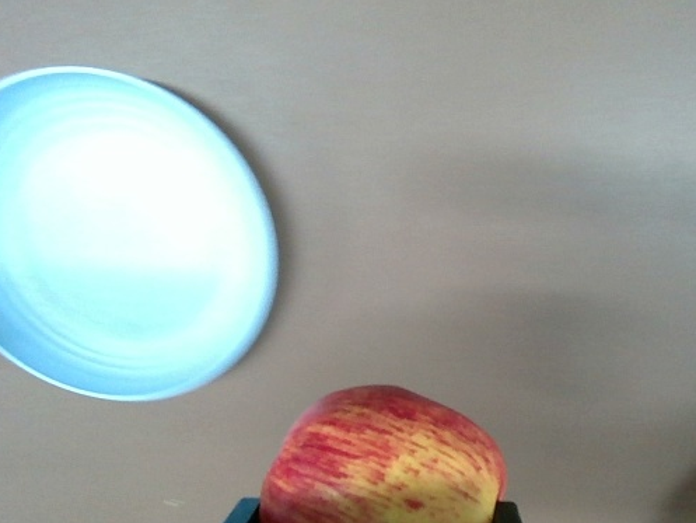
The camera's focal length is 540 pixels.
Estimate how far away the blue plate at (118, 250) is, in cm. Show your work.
Actual size: about 20.0 cm
Opposite edges: (117, 73), (117, 398)
Apparent size = 398 - 73 = 325 px
Distance = focal length * actual size / apparent size = 540 * 20.0 / 325 = 33.2 cm
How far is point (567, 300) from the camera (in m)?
0.380
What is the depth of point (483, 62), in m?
0.325
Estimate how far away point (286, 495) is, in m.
0.136
